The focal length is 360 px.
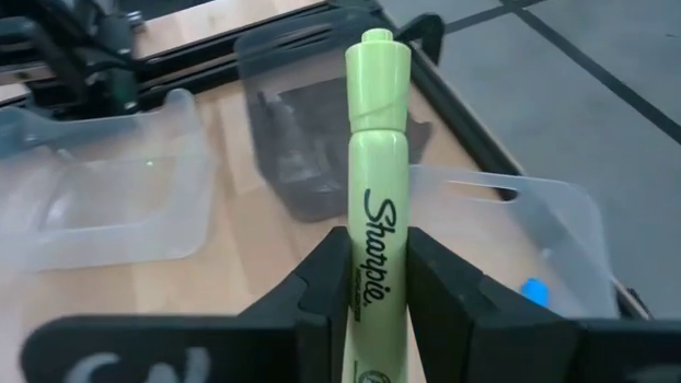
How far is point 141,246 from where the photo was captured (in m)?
0.292

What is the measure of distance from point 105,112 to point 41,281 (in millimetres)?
188

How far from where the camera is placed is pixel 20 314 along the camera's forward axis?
30.6 centimetres

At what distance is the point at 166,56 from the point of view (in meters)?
0.449

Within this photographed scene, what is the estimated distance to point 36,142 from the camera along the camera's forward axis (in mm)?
373

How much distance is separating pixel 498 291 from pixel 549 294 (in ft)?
0.838

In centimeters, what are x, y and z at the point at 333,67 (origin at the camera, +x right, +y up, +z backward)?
(-0.8, 14.7, -42.2)

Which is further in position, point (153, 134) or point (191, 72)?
point (191, 72)

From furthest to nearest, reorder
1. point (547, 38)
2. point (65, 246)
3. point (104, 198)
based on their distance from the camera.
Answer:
point (547, 38) → point (104, 198) → point (65, 246)

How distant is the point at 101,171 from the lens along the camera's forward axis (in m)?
0.384

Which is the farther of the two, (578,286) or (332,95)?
(332,95)

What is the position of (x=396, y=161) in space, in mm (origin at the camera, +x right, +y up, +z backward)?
(15, 8, -94)

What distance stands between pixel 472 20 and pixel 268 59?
177.6 centimetres

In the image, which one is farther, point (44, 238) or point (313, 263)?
point (44, 238)

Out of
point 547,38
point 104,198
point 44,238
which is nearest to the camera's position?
point 44,238

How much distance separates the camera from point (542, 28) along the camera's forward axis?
5.728ft

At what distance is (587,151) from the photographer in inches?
52.59

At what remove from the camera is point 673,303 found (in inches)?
40.78

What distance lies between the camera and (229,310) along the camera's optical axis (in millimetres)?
295

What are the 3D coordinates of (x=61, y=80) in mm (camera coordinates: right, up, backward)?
(-260, 104, -329)

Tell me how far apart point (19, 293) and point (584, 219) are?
1.533ft

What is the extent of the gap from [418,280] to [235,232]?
27.3cm

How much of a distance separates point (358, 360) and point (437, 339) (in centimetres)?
2.7
